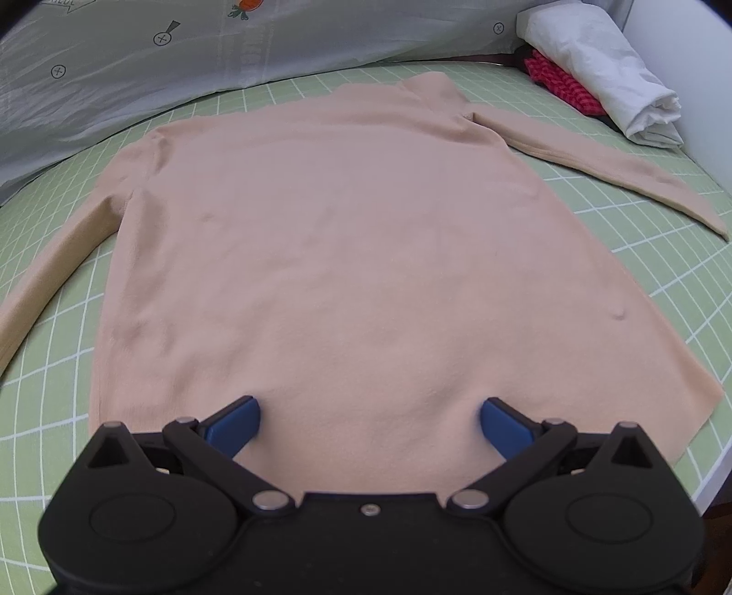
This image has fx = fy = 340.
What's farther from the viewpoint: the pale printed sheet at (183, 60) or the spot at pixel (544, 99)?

the spot at pixel (544, 99)

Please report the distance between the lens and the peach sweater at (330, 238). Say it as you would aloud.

twenty-one centimetres

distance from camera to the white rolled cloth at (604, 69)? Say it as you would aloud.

thirty-four centimetres

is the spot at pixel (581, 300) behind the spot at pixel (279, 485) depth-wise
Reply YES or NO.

YES

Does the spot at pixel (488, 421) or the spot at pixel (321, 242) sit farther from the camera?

the spot at pixel (321, 242)

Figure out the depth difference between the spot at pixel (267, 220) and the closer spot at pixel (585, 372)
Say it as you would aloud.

six centimetres

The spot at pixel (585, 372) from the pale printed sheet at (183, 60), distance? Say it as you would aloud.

sixty-one centimetres

